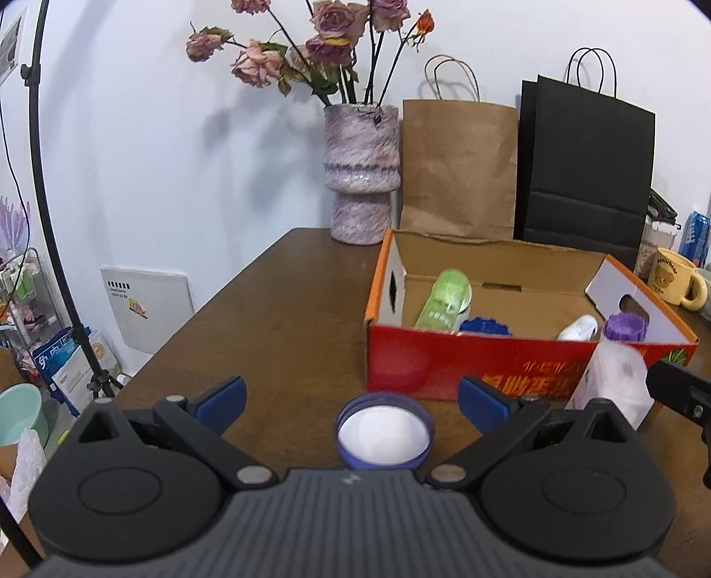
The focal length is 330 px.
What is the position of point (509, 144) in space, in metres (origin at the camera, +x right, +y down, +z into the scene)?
(0.267, -0.259, 0.479)

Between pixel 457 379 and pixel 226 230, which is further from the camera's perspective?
pixel 226 230

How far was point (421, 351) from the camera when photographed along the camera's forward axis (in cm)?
22.5

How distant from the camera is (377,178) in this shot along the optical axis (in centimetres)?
50.4

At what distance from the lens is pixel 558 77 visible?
1.423ft

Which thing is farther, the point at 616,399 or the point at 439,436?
the point at 439,436

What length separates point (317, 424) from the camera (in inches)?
9.15

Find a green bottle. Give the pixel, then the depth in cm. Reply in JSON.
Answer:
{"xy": [445, 299], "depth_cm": 29.0}

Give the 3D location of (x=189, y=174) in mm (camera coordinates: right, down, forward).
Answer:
(-392, -293, 689)

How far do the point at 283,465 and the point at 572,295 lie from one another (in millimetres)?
435

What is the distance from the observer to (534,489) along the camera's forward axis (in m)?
0.05

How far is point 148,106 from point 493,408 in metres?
0.93

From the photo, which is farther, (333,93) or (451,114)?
(451,114)

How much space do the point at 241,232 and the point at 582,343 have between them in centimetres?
70.9

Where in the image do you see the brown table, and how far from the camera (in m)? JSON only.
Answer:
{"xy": [275, 320], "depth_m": 0.357}

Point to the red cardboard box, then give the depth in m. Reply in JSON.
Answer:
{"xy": [466, 360], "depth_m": 0.222}

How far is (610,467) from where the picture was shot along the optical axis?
0.160 feet

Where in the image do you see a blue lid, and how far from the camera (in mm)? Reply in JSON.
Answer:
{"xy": [383, 431], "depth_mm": 222}

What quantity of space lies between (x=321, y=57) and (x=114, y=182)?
74.8 cm

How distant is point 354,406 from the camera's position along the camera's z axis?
234 mm

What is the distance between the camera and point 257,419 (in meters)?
0.23
